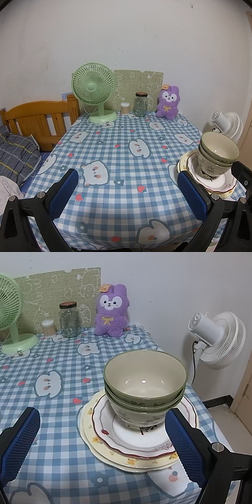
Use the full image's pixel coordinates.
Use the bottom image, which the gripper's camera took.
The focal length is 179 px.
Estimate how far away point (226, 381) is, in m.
1.11
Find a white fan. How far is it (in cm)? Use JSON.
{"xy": [217, 339], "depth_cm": 67.8}
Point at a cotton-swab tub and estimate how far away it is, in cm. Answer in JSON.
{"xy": [48, 328], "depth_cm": 71.9}
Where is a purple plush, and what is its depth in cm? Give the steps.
Location: (111, 310)
Edge pixels: (96, 309), (127, 311)
Span in the image = √((127 - 96)² + (311 - 309)²) = 31 px
Real span ≈ 12.3 cm
Depth = focal length · real span / span in the image = 179 · 12.3 / 31 = 71.0 cm
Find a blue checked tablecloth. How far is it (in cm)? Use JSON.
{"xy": [57, 394], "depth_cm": 42.0}
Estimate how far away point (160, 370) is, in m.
0.29
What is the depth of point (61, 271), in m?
0.68
